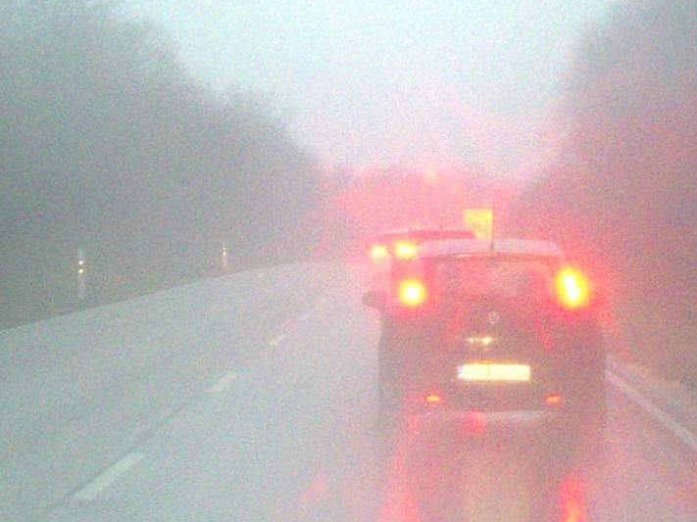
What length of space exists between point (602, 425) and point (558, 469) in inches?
17.2

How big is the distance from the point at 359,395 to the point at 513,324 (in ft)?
3.92

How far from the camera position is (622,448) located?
2341cm

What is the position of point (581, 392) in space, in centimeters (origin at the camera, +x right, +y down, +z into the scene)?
(163, 92, 2350)

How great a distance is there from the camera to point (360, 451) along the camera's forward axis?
2340cm

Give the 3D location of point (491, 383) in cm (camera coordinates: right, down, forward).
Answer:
(100, 85, 2345)

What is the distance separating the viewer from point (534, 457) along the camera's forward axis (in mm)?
23473

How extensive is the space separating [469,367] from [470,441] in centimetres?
52

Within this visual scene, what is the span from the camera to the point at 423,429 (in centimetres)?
2351

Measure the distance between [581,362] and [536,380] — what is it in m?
0.35

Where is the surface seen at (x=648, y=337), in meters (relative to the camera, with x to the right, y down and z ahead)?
(2.11, 0.53, 23.62)

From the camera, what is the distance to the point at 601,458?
76.8 feet

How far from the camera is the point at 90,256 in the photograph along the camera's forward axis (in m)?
64.7

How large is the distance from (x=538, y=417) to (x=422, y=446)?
0.84 metres

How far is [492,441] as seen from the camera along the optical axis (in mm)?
23458

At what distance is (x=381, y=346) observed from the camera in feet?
76.8

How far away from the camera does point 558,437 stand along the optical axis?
23.4 m

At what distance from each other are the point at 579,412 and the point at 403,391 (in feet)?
4.08
